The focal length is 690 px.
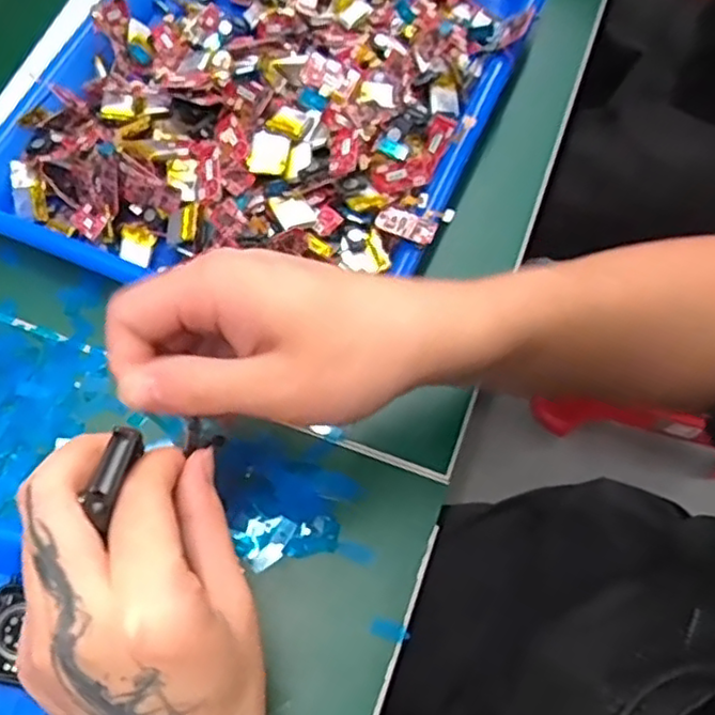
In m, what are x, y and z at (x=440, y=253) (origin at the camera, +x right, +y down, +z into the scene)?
(0.081, -0.105, 0.784)

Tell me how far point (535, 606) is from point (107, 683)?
0.995ft

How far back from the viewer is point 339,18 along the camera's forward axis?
0.464 m

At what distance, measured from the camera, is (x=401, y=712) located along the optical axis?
0.442 meters

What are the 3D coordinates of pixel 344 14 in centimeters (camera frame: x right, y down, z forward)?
(-1.4, -21.1, 46.8)

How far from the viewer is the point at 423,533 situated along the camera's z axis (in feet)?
1.087

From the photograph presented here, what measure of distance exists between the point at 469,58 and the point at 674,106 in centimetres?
42.1

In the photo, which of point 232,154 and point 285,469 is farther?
point 232,154

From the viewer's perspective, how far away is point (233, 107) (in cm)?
38.5

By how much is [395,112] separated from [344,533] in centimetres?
23.0

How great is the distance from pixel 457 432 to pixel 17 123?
29.7 centimetres

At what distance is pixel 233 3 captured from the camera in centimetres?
48.2

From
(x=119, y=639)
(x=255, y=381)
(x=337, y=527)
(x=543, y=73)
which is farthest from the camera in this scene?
(x=543, y=73)

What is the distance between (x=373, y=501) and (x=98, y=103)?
28.2cm

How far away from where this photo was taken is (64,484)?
19.9 centimetres

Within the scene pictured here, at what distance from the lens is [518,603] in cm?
42.3

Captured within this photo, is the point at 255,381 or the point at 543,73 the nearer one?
the point at 255,381

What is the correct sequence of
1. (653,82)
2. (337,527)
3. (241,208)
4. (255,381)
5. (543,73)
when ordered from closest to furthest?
(255,381), (337,527), (241,208), (543,73), (653,82)

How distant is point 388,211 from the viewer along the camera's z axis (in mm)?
373

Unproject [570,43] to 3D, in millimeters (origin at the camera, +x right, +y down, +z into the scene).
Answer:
(152, -231, 592)

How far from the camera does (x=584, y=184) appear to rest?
0.760 meters

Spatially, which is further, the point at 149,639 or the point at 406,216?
the point at 406,216

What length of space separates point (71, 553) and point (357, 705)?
16.2cm
